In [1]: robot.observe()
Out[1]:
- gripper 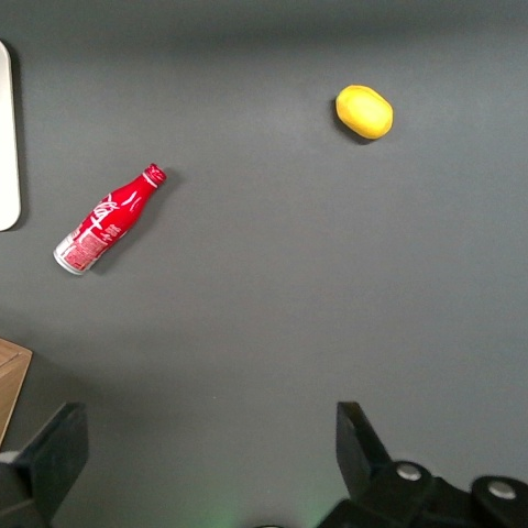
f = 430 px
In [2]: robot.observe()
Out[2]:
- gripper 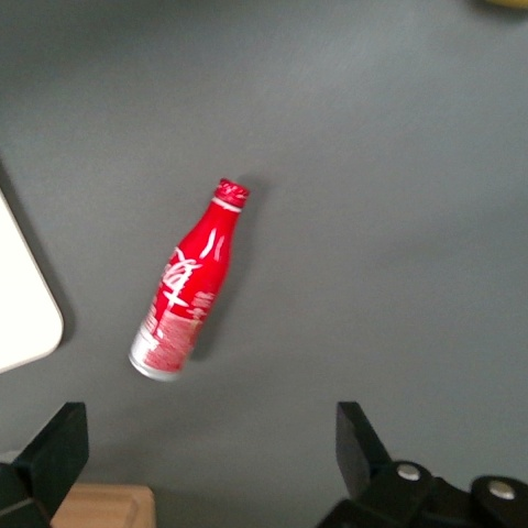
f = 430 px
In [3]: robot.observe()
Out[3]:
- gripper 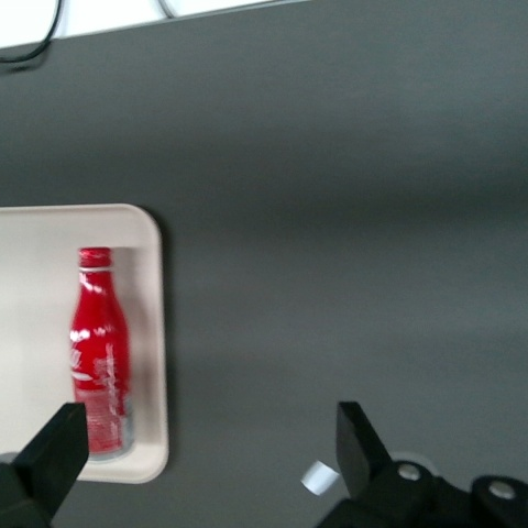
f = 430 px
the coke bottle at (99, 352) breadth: 2.0 in
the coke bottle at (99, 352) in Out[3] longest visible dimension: 7.5 in
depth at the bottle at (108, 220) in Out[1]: 22.2 in
